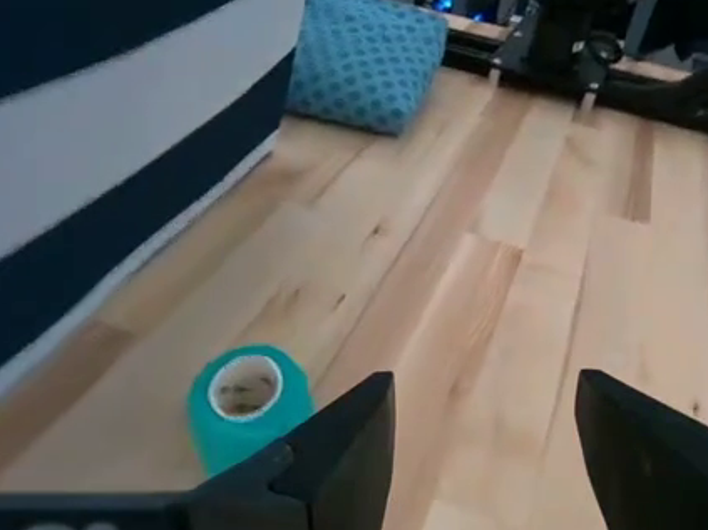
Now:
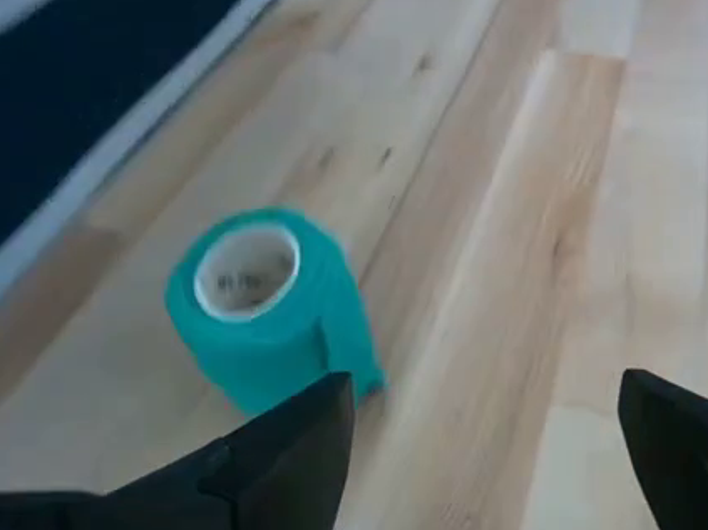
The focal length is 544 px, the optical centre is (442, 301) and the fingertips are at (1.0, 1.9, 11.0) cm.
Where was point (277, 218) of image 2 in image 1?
[268, 354]
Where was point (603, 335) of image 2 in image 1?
[476, 454]
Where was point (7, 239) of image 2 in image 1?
[52, 325]
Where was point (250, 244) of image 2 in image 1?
[247, 368]
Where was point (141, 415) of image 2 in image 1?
[143, 479]
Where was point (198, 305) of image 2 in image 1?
[209, 404]
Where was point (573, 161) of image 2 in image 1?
[474, 324]
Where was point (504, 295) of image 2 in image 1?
[412, 418]
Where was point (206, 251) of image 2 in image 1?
[221, 368]
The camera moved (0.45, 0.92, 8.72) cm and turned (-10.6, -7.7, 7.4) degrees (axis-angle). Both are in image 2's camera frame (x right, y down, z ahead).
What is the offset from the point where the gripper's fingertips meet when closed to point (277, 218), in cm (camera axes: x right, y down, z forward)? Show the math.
Same point in image 1: (268, 354)
Lens distortion: small
Corrected for the turn = (268, 354) rotated by (10.6, 7.7, -7.4) degrees = (348, 270)
Parallax in x = 348 - 277 = 71 px
Pixels from centre = 348 - 442 = -94 px
Depth = (focal length × move right - pixels from centre × move ahead) / parallax = (544 × 0.45 - (-94) × 8.72) / 71 = (244.8 - (-819.68)) / 71 = 1064.48 / 71 = 15.0 cm
Right of the camera = (x - centre x) × depth / focal length = (277 - 442) × 15.0 / 544 = -4.5 cm
Down from the camera = (y - centre y) × depth / focal length = (218 - 301) × 15.0 / 544 = -2.3 cm
Offset = (right, down, depth) - fingertips = (-4.5, -2.3, 15.0) - (1.0, 1.9, 11.0) = (-5.5, -4.2, 4.0) cm
If I closed now, would that point be between the fingertips? no
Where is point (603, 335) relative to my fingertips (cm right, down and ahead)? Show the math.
Same point in image 1: (476, 454)
Lens distortion: small
Corrected for the turn = (476, 454) rotated by (10.6, 7.7, -7.4) degrees = (561, 341)
Parallax in x = 561 - 603 = -42 px
Pixels from centre = 561 - 442 = 119 px
Depth = (focal length × move right - pixels from centre × move ahead) / parallax = (544 × 0.45 - 119 × 8.72) / (-42) = (244.8 - 1037.68) / (-42) = -792.88 / (-42) = 18.9 cm
Right of the camera = (x - centre x) × depth / focal length = (603 - 442) × 18.9 / 544 = 5.6 cm
Down from the camera = (y - centre y) × depth / focal length = (335 - 301) × 18.9 / 544 = 1.2 cm
Offset = (right, down, depth) - fingertips = (5.6, 1.2, 18.9) - (1.0, 1.9, 11.0) = (4.6, -0.7, 7.9) cm
If I closed now, would that point be between the fingertips? no
